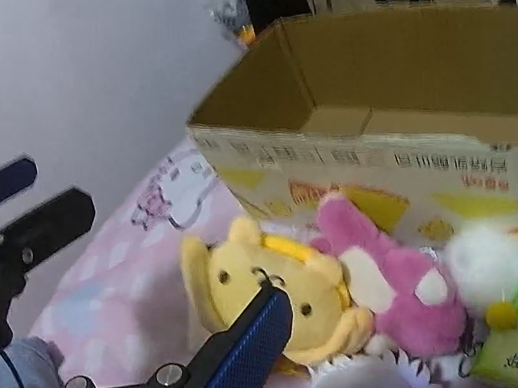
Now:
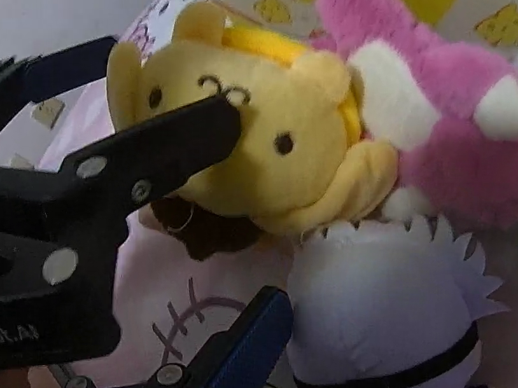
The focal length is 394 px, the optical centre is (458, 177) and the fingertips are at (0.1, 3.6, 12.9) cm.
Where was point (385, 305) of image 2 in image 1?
out of view
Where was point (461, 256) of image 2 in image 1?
[415, 372]
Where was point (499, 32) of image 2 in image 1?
[433, 231]
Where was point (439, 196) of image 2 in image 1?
[399, 339]
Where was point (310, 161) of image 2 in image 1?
[321, 319]
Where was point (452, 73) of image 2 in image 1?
[401, 268]
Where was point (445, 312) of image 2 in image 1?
out of view
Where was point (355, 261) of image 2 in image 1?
[350, 373]
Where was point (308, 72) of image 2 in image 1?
[318, 267]
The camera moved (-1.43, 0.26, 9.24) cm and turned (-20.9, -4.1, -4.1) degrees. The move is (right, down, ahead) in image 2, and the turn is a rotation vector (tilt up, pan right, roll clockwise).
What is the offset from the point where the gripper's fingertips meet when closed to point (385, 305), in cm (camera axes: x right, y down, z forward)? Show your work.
Match in image 1: out of view, so can't triangulate
Depth ≈ 10.3 cm
Right of the camera ≈ -2.0 cm
Down from the camera ≈ 3.5 cm
Offset = (right, down, depth) - fingertips = (-2.0, 3.5, 10.3) - (0.1, 3.6, 12.9) = (-2.1, -0.1, -2.6) cm
Between the fingers? maybe
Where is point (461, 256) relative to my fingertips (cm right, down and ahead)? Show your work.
Match in image 1: (415, 372)
Lens distortion: too large to triangulate
Depth ≈ 12.4 cm
Right of the camera = (x - centre x) · depth / focal length = (461 - 458) · 12.4 / 394 = 0.1 cm
Down from the camera = (y - centre y) · depth / focal length = (256 - 177) · 12.4 / 394 = 2.5 cm
Offset = (right, down, depth) - fingertips = (0.1, 2.5, 12.4) - (0.1, 3.6, 12.9) = (0.0, -1.1, -0.5) cm
Between the fingers? maybe
